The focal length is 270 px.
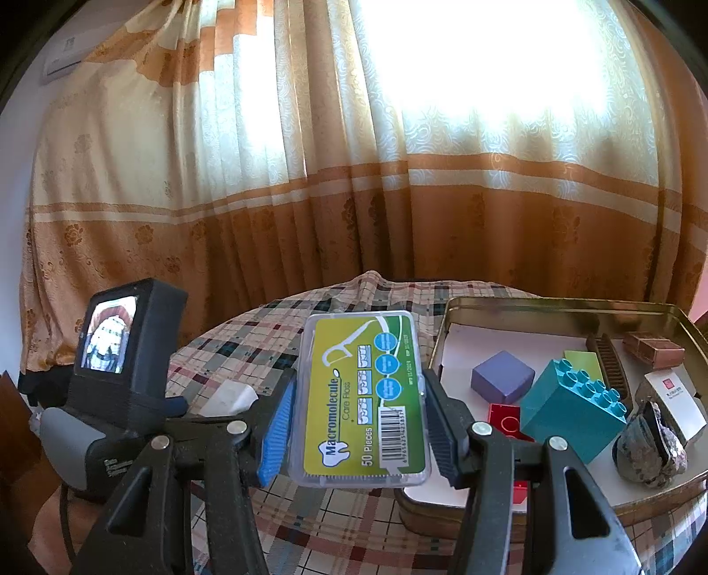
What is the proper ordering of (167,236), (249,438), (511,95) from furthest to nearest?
(167,236) → (511,95) → (249,438)

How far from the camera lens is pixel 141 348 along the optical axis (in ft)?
0.310

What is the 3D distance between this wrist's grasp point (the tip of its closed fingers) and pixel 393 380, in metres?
0.030

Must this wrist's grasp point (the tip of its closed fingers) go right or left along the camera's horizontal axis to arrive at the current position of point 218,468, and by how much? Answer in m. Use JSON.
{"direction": "left", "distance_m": 0.037}

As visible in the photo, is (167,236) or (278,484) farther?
(167,236)

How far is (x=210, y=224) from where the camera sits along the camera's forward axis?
106.7cm

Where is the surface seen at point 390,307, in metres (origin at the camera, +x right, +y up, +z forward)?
(0.041, -0.003, 0.340)

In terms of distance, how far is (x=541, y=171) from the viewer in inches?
14.35

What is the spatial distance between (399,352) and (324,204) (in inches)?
23.41

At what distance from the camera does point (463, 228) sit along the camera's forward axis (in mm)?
508

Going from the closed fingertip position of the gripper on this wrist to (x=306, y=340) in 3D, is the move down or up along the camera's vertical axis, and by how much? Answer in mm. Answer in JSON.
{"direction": "up", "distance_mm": 21}

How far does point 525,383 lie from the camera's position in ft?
0.560

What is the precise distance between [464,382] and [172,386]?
29.2 cm

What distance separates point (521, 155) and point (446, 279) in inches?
12.18

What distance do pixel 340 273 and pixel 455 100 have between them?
0.508m

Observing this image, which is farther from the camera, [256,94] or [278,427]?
[256,94]

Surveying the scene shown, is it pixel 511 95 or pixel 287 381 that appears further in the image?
pixel 511 95

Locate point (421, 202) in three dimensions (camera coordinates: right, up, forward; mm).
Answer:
(129, 205, 506)

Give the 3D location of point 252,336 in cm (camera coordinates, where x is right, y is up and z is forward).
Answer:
(-12.8, -3.8, 31.4)

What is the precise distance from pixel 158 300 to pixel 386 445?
124 millimetres

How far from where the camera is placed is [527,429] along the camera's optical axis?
0.121 m

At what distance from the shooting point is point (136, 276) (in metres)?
0.771

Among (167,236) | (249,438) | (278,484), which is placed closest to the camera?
(249,438)

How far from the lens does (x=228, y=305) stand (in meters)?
1.218

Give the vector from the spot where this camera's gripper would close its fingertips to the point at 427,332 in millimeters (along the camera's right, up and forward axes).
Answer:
(74, 7, 155)

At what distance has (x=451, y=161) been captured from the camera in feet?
1.499

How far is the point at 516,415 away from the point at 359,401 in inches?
4.38
